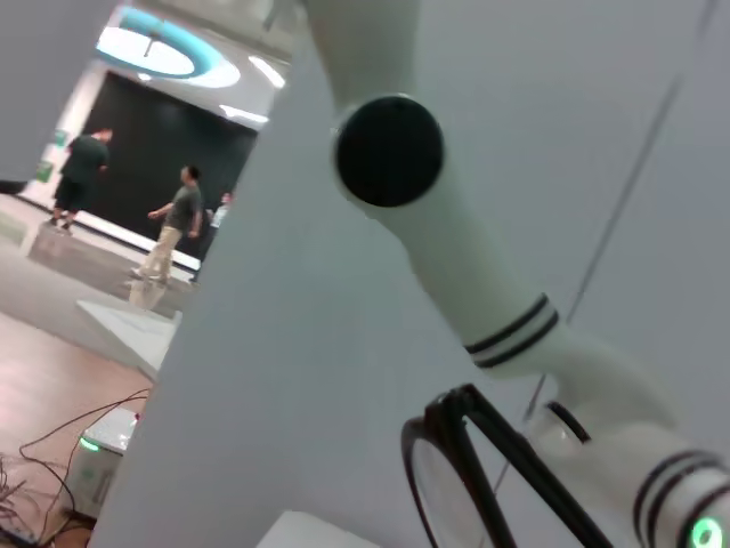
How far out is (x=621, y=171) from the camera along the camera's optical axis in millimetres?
705

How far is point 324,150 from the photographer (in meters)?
0.733

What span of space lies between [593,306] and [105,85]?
353.8 centimetres

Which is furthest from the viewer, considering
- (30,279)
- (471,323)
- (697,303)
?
(30,279)

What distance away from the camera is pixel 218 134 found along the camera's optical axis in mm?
3620

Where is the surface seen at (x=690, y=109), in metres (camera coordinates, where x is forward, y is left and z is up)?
(0.701, -0.319, 0.168)

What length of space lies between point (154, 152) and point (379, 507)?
3256 mm

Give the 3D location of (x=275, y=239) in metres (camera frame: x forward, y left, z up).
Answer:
(0.736, 0.104, 0.039)

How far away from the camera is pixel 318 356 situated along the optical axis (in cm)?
72.9

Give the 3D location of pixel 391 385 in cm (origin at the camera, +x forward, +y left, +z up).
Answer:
(72.0, -2.0, -11.4)

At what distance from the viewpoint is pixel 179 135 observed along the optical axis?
363.0 centimetres

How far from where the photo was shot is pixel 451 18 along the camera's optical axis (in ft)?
2.402

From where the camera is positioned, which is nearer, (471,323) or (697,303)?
(471,323)

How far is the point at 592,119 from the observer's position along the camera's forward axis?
710mm

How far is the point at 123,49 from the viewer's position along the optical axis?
3730 mm

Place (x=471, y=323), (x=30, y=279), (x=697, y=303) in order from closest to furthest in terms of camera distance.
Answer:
(x=471, y=323) → (x=697, y=303) → (x=30, y=279)

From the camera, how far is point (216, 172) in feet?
11.836

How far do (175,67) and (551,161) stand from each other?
3.385 metres

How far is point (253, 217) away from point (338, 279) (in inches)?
4.44

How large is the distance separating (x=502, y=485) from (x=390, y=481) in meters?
0.114

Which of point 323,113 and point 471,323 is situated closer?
point 471,323

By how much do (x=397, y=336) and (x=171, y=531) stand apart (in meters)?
0.319
